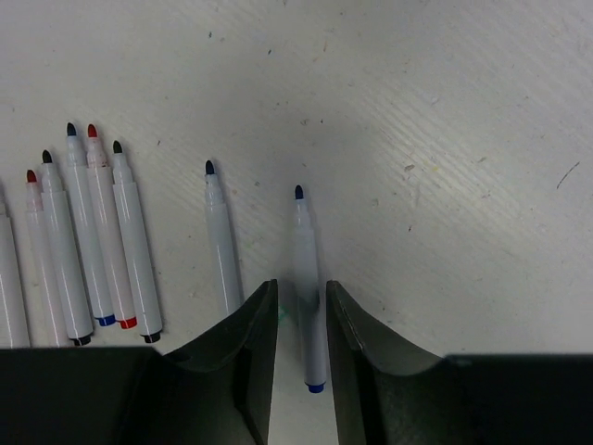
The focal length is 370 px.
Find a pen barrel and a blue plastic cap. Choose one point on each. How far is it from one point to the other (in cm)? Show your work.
Pen barrel: at (134, 238), depth ≈ 15.6 cm
Blue plastic cap: at (107, 320), depth ≈ 16.2 cm
Gap across the image ≈ 4.0 cm
Depth gap = 16.2 - 15.6 = 0.6 cm
Straight-line distance = √(gap across the image² + depth gap²) = √(4.0² + 0.6²) = 4.0 cm
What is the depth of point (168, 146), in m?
0.15
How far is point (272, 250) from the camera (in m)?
0.15
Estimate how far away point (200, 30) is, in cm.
13.8
